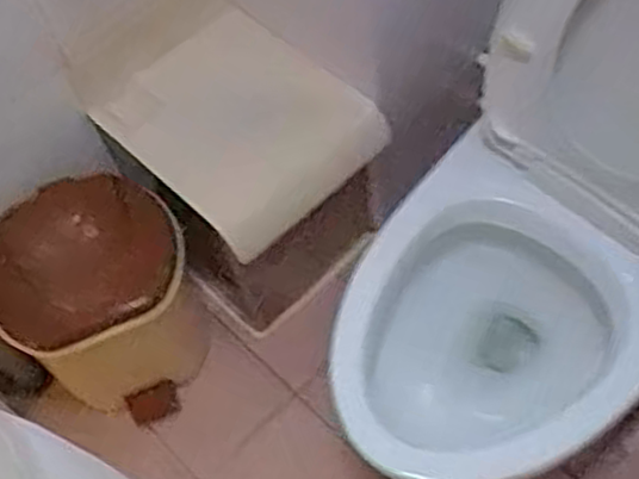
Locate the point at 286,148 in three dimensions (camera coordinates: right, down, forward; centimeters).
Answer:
(-4.7, -13.1, 121.0)

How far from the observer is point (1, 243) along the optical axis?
111.7 centimetres

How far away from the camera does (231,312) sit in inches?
53.91

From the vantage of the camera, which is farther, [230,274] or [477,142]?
[230,274]

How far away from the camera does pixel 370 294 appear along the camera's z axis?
4.044 ft

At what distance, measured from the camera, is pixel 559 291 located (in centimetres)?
112.0

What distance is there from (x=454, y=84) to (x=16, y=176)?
695mm

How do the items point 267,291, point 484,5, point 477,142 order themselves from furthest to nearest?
point 267,291 > point 484,5 > point 477,142

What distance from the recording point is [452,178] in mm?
1136

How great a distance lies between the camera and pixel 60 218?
1.130 m

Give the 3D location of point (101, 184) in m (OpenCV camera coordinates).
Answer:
(-0.299, -0.076, 1.156)

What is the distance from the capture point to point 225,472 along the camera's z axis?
1265 millimetres

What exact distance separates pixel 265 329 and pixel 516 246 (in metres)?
0.447

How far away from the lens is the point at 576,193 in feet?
3.396

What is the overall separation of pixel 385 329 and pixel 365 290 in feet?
0.216

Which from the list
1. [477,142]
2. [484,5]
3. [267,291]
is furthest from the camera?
[267,291]

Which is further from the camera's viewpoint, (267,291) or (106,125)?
(267,291)

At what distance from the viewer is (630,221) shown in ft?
3.279

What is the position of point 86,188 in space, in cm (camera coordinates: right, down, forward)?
(-31.8, -6.9, 114.8)

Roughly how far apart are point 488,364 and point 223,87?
54.7 cm

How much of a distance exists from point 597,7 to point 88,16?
650 millimetres

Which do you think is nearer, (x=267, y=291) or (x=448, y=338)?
(x=448, y=338)

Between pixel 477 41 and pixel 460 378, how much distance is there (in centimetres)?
51.0
